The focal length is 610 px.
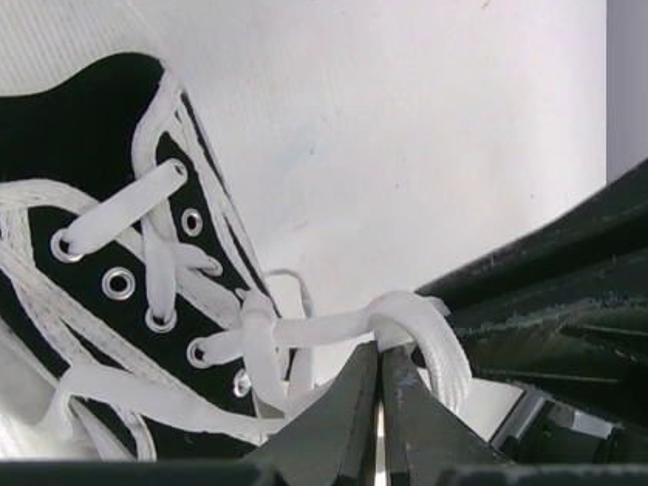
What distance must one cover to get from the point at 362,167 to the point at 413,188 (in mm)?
53

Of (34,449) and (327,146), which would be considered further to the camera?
(327,146)

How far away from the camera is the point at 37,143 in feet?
0.538

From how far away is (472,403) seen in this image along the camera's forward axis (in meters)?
0.477

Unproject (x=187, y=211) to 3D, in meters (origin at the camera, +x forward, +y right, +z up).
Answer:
(0.193, -0.041, 0.009)

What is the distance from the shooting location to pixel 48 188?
0.161m

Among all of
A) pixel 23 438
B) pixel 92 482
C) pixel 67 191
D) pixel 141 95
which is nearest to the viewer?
pixel 92 482

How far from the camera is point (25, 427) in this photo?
208 mm

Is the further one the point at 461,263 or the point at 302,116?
the point at 461,263

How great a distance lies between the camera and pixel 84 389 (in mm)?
165

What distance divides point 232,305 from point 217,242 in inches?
1.17

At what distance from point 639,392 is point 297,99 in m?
0.199

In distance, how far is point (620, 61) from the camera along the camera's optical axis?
66.6cm

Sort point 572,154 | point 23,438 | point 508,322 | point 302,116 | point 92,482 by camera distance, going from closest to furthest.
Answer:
point 92,482 → point 508,322 → point 23,438 → point 302,116 → point 572,154

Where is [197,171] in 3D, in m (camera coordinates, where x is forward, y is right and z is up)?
(0.199, -0.040, 0.022)

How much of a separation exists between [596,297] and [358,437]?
6.7cm

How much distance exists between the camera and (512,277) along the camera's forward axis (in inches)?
5.48

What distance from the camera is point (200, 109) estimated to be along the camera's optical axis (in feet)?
0.822

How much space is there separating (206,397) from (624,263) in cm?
11.7

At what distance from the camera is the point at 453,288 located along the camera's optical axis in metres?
0.142

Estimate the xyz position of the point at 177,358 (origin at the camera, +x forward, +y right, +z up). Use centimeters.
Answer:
(17.3, -4.1, -3.2)

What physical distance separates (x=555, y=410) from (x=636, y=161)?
319mm

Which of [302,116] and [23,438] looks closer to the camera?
[23,438]
